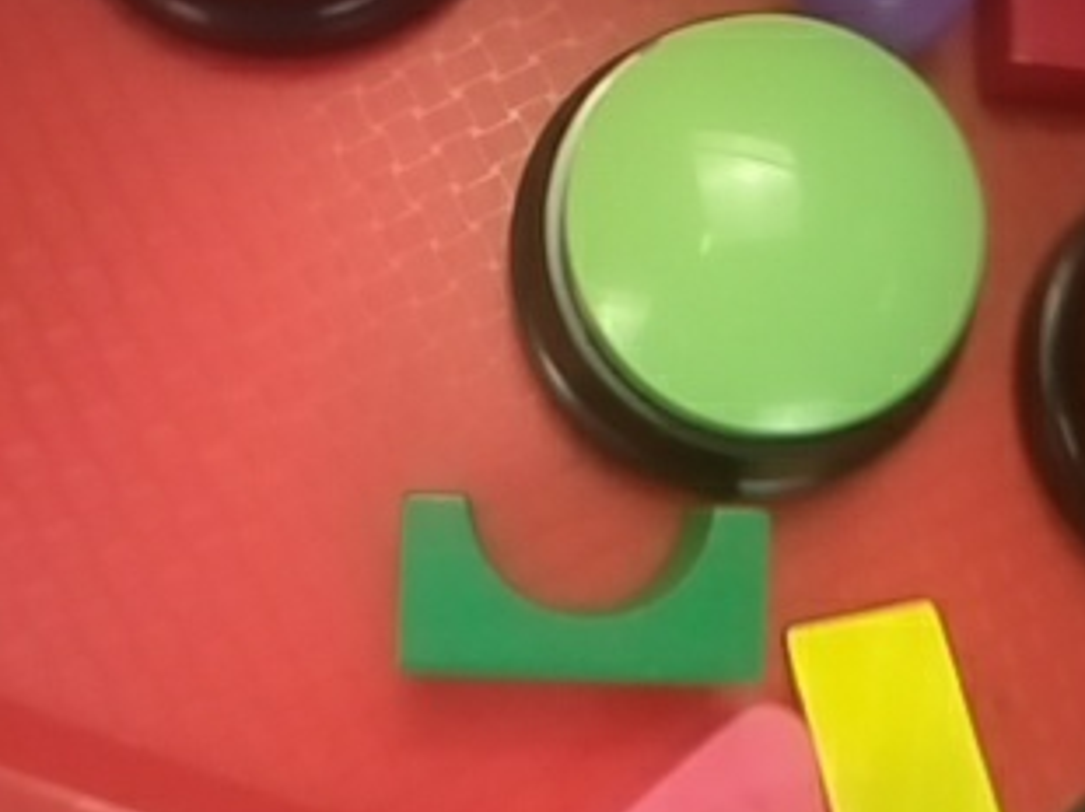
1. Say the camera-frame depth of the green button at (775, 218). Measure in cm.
18.7cm from the camera.
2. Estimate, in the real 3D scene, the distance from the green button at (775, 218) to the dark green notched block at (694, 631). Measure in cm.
Roughly 6.8cm in a straight line.
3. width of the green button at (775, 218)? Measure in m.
About 0.070m across.
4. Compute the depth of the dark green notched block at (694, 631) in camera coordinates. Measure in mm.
Close to 190mm.
